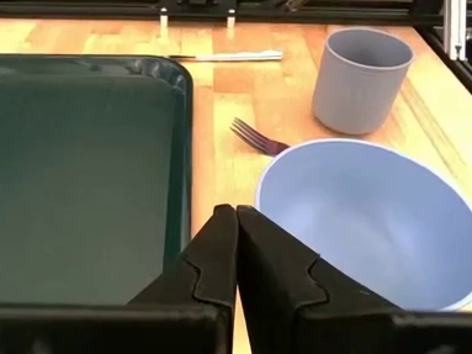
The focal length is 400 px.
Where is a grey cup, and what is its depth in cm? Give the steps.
Pixel: (353, 110)
Opposite edges: (319, 70), (397, 92)
Span in the image = √((397 − 319)² + (92 − 70)²) = 81 px
True span ≈ 8.0 cm
Distance = focal length × true span ÷ span in the image = 400 × 8.0 ÷ 81 = 39.5 cm
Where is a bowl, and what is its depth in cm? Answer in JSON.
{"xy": [356, 199], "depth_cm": 33.8}
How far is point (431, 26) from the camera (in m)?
0.625
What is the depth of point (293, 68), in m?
0.546
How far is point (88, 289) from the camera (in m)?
0.306
